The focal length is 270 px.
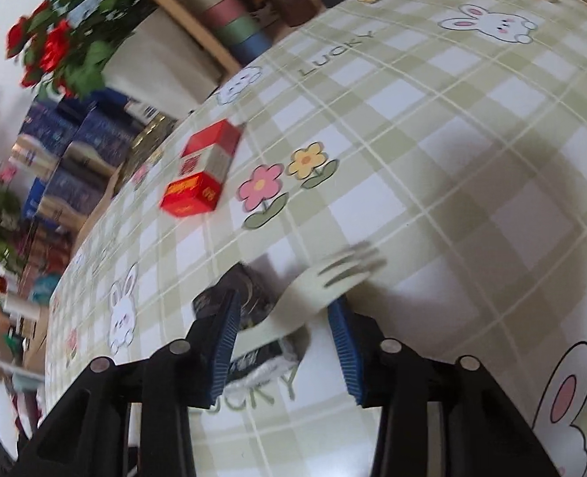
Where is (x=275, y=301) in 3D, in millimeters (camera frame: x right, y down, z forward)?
(-10, 35, 148)

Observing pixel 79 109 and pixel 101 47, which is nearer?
pixel 101 47

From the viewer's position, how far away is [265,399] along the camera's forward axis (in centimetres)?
12.5

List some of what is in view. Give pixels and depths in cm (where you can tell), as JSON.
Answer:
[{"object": "white plastic fork", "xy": [319, 295], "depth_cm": 12.1}, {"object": "black tissue pack", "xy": [246, 313]}]

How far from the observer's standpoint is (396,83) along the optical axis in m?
0.167

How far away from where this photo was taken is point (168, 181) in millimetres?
291

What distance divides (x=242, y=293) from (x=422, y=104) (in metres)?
0.161

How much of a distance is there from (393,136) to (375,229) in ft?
0.205

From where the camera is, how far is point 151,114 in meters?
0.585

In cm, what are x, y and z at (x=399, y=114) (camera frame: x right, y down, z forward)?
(7.0, -8.0, 15.4)

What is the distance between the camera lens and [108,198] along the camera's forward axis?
551 millimetres

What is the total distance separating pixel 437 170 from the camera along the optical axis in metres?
0.127

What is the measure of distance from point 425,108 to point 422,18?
0.489 feet

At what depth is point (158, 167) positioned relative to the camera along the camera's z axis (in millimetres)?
332

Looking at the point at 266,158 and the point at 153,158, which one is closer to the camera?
the point at 266,158

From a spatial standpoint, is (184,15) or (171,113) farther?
(171,113)

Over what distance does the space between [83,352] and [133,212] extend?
0.714 feet

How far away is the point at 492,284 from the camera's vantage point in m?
0.092
